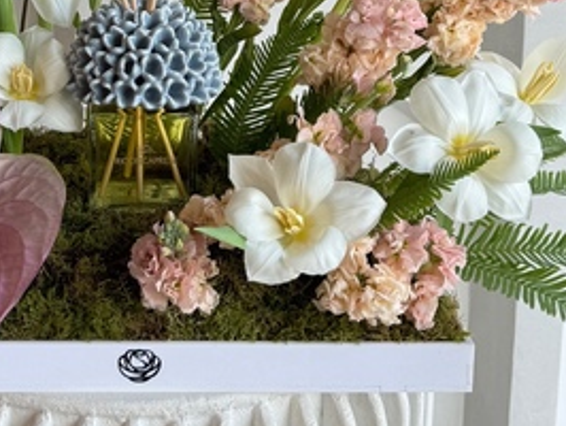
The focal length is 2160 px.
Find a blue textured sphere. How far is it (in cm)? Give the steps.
Position in the image: (145, 58)
Opposite edges: (69, 56), (220, 64)
Size in the image = √((220 − 69)² + (64 − 56)²) = 151 px
True size ≈ 10.4 cm
Distance from the camera = focal length × true size ÷ size in the image = 2160 × 10.4 ÷ 151 = 148.8 cm
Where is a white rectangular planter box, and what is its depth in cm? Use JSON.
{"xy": [158, 367], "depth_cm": 146.0}
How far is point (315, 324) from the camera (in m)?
1.467
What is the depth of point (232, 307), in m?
1.477
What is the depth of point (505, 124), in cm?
143.6
